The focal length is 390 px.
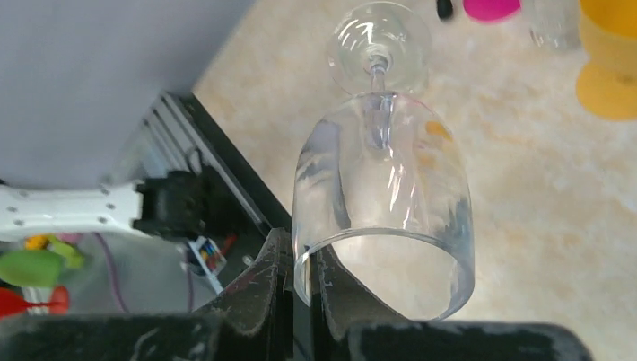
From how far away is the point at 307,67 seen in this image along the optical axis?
0.576 m

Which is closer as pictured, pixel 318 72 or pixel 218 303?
pixel 218 303

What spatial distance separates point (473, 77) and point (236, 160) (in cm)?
36.4

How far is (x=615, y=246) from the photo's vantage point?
0.353m

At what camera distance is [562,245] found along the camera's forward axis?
14.71 inches

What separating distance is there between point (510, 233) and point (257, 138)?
377mm

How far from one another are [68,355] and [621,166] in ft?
1.472

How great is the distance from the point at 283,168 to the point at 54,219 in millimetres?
296

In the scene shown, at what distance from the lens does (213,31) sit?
719mm

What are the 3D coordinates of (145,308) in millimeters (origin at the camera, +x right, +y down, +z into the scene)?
(-297, 220, 657)

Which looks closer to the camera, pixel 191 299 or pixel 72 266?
pixel 191 299

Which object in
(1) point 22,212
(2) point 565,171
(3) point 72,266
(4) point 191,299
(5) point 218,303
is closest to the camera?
(5) point 218,303

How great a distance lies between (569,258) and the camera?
369mm

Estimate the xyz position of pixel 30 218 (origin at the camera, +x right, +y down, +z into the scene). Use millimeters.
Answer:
(-349, 46, 460)

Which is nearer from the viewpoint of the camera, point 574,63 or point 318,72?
point 574,63

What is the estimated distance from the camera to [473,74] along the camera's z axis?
1.471ft

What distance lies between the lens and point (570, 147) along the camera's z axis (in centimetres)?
38.5

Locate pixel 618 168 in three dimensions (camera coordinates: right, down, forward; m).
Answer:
(0.280, -0.011, 0.362)

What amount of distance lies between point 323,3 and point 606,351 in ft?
1.780

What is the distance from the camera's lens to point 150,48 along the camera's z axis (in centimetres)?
66.7

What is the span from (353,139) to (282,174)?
0.429 meters

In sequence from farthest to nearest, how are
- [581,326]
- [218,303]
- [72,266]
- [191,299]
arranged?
[72,266]
[191,299]
[581,326]
[218,303]

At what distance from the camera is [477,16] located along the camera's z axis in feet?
1.495
